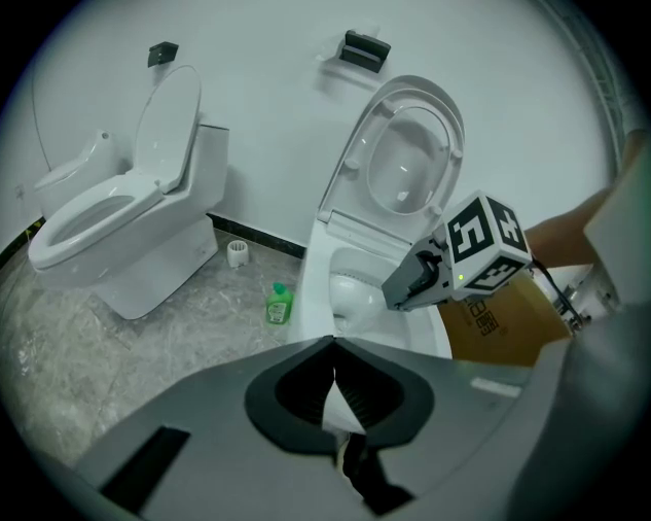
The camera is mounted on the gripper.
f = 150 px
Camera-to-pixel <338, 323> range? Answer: 21.8 inches
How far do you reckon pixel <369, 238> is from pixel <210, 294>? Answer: 27.1 inches
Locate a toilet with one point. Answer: <320, 275>
